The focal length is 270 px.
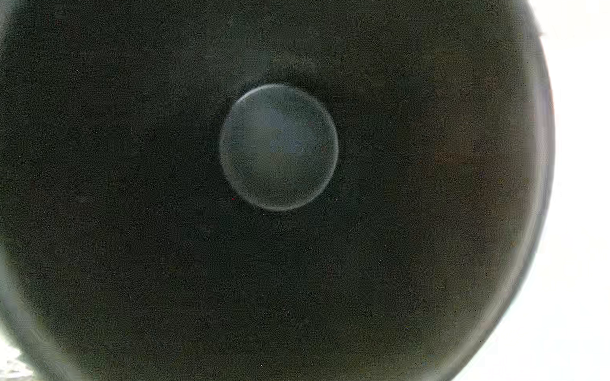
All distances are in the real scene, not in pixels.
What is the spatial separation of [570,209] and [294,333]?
0.207 m

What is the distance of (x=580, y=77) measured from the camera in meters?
0.154

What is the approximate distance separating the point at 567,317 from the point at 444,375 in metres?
0.218

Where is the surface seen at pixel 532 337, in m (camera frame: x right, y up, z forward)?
(0.163, -0.098, 0.187)

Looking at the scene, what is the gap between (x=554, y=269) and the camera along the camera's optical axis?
0.588 feet

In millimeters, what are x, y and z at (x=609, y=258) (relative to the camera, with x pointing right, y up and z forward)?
(222, -46, 185)

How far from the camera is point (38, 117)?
0.050m

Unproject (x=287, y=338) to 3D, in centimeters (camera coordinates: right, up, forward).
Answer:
(-0.4, -3.6, 7.2)

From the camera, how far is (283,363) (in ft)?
0.230

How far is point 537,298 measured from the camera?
182 mm

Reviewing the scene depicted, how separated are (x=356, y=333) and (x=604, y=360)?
0.894ft

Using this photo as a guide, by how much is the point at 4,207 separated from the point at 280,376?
2.43 inches

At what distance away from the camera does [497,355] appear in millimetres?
185

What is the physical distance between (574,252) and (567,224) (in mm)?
22

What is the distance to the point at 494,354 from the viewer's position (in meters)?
0.185

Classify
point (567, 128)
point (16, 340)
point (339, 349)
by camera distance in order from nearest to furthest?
point (16, 340)
point (339, 349)
point (567, 128)

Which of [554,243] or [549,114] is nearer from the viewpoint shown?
[549,114]

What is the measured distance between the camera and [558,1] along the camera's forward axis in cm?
14.7

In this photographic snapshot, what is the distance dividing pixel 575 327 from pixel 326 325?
0.767 ft

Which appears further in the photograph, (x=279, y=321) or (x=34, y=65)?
(x=279, y=321)

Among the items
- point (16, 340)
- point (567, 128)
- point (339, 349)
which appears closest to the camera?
point (16, 340)

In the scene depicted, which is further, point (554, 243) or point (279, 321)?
point (554, 243)

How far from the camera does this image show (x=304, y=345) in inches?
2.78
